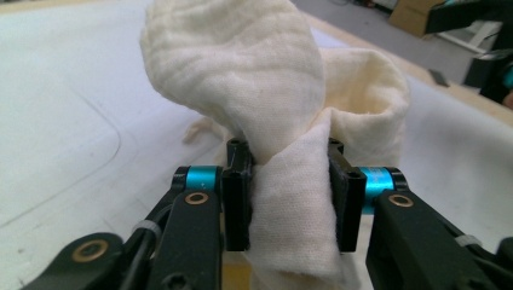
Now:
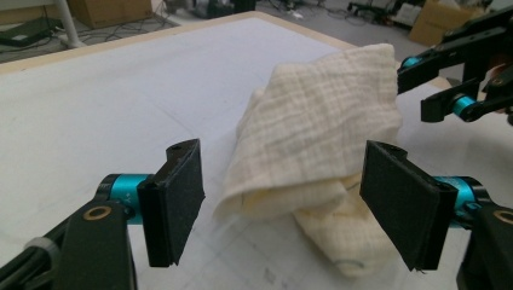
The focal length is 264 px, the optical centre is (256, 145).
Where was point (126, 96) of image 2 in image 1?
[35, 77]
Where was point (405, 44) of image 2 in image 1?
[386, 28]
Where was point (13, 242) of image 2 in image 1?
out of view
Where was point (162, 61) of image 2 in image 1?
[96, 32]
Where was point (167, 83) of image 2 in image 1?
[97, 63]
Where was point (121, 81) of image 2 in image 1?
[33, 56]
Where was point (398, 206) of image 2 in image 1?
on the gripper
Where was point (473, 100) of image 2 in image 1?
moved
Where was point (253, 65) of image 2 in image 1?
hidden
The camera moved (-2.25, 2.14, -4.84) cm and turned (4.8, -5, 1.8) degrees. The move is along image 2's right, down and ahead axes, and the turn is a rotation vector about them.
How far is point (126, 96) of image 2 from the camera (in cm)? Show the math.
Match in image 1: (35, 77)
Lens distortion: small
Corrected for the turn = (35, 77) rotated by (-4.8, 5, -1.8) degrees = (73, 110)
Parallax in x = 73 - 126 = -53 px
Pixels from centre = 73 - 256 = -183 px
Depth = (focal length * move right - pixels from centre * move ahead) / parallax = (264 * (-2.25) - (-183) * (-4.84)) / (-53) = (-594 - 885.72) / (-53) = -1479.72 / (-53) = 27.9 cm
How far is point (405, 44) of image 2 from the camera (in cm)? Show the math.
Match in image 1: (386, 28)
Lens distortion: small
Corrected for the turn = (386, 28) rotated by (-4.8, 5, -1.8) degrees = (407, 44)
Parallax in x = 407 - 405 = 2 px, too small to triangulate
Depth ~ 257.1 cm
